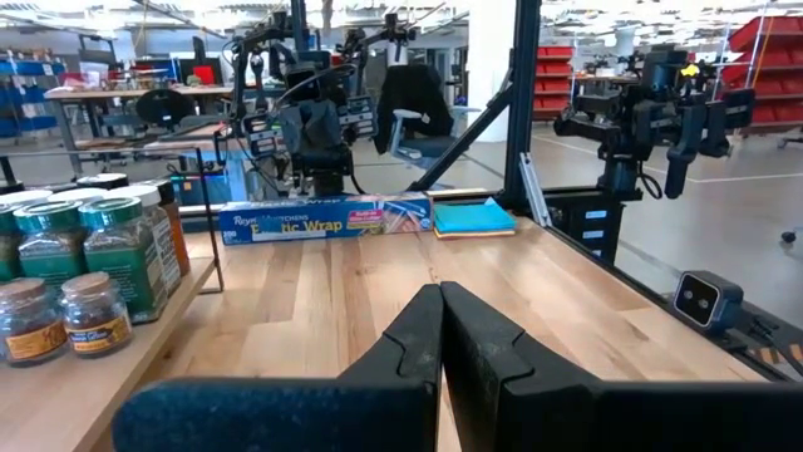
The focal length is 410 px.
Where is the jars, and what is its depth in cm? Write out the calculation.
Location: (75, 271)
Endpoints: (46, 204), (57, 292)
Size in the image = √((57 - 46)² + (292 - 204)²) = 89 px
Physical size ≈ 7.2 cm
Depth = focal length × physical size / size in the image = 410 × 7.2 / 89 = 33.2 cm
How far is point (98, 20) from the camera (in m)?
4.282
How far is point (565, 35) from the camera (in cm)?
462.5
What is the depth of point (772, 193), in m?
3.745
